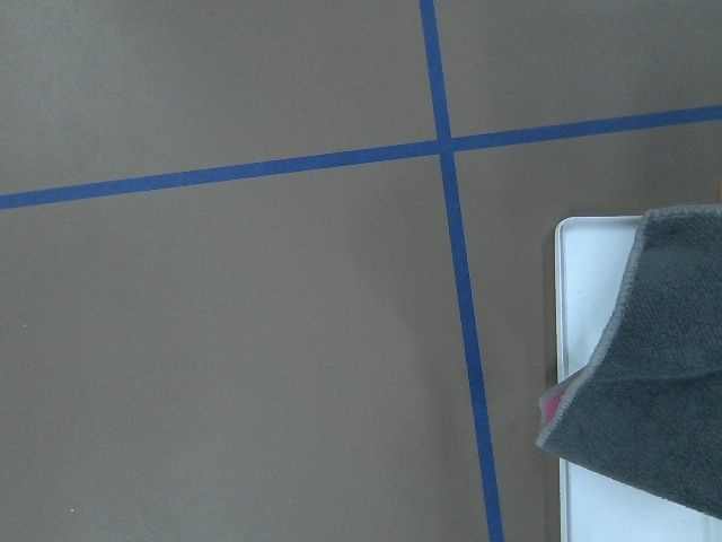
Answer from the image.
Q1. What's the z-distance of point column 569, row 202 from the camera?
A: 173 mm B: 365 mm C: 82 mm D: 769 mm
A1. B

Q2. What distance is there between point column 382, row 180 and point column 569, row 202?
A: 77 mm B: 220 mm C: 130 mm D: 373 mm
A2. C

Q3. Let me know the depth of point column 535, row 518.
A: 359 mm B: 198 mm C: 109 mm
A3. A

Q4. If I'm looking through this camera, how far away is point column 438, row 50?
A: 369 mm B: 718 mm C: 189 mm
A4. A

